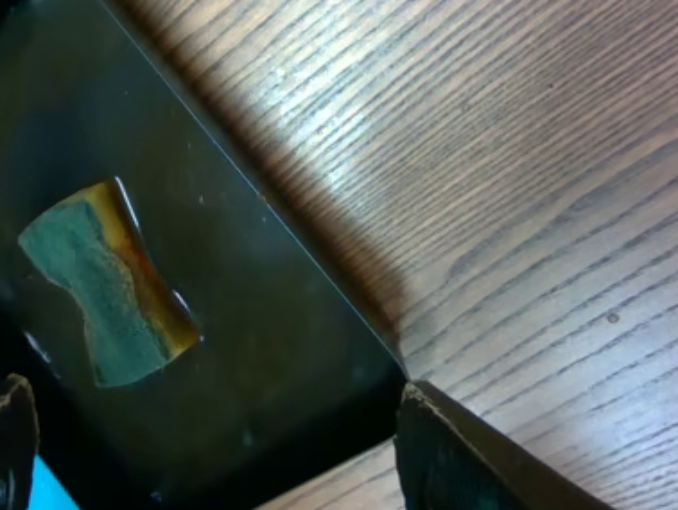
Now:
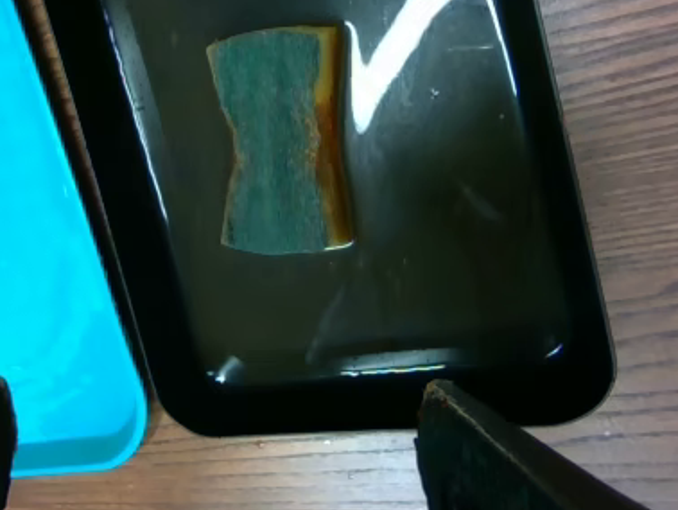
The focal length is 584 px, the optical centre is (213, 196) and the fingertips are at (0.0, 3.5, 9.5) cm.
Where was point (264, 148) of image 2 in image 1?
[86, 300]
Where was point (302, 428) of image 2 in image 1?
[247, 508]
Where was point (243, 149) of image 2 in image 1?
[81, 303]
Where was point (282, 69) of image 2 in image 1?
[71, 234]
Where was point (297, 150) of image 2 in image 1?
[116, 289]
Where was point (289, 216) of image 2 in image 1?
[131, 345]
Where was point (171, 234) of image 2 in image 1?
[70, 391]
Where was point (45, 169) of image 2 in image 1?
out of view
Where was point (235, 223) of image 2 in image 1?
[100, 366]
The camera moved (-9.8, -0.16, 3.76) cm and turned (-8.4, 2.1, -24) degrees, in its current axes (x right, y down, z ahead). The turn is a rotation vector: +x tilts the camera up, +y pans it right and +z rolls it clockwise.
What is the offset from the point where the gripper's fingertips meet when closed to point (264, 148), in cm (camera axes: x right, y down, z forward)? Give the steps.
In image 1: (86, 300)
Lens distortion: small
With the camera's turn undone = (86, 300) rotated by (8.4, -2.1, 24) degrees = (51, 152)
Parallax in x = 51 − 264 = -213 px
Pixels from centre = 51 − 213 = -162 px
Depth = (focal length × move right − pixels from centre × move ahead) / parallax = (584 × (-9.8) − (-162) × 3.76) / (-213) = (-5723.2 − (-609.12)) / (-213) = -5114.08 / (-213) = 24.0 cm
Right of the camera = (x − centre x) × depth / focal length = (264 − 213) × 24.0 / 584 = 2.1 cm
Down from the camera = (y − centre y) × depth / focal length = (148 − 196) × 24.0 / 584 = -2.0 cm
From the fingertips = (right, down, depth) − fingertips = (2.1, -2.0, 24.0) − (0.0, 3.5, 9.5) = (2.1, -5.5, 14.5) cm
Would closing now pinch that exact spot? no
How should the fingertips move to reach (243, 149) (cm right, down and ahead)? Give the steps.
In image 1: (81, 303)
Lens distortion: small
With the camera's turn undone = (81, 303) rotated by (8.4, -2.1, 24) degrees = (46, 152)
Parallax in x = 46 − 243 = -197 px
Pixels from centre = 46 − 213 = -167 px
Depth = (focal length × move right − pixels from centre × move ahead) / parallax = (584 × (-9.8) − (-167) × 3.76) / (-197) = (-5723.2 − (-627.92)) / (-197) = -5095.28 / (-197) = 25.9 cm
Right of the camera = (x − centre x) × depth / focal length = (243 − 213) × 25.9 / 584 = 1.3 cm
Down from the camera = (y − centre y) × depth / focal length = (149 − 196) × 25.9 / 584 = -2.1 cm
From the fingertips = (right, down, depth) − fingertips = (1.3, -2.1, 25.9) − (0.0, 3.5, 9.5) = (1.3, -5.6, 16.4) cm
Would closing now pinch that exact spot? no
